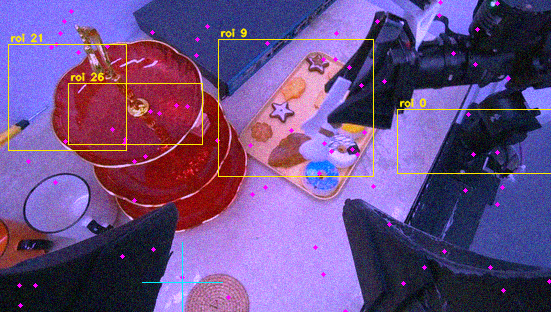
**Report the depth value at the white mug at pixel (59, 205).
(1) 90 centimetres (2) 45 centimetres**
2

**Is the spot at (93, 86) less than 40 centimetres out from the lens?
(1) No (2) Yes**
2

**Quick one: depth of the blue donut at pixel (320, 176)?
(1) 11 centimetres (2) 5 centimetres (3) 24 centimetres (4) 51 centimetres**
4

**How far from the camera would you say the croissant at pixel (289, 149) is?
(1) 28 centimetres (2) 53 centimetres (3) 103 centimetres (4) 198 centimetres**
2

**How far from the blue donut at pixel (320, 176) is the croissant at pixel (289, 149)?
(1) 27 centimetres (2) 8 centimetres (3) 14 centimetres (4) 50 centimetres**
2

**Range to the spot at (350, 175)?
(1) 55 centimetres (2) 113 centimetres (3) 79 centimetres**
1

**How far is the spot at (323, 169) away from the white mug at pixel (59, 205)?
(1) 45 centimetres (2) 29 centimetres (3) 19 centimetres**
1

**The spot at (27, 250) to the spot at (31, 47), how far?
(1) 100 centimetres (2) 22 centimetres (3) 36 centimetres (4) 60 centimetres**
3

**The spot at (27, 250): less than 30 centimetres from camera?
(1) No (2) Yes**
1

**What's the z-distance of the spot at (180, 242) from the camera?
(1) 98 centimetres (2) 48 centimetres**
2

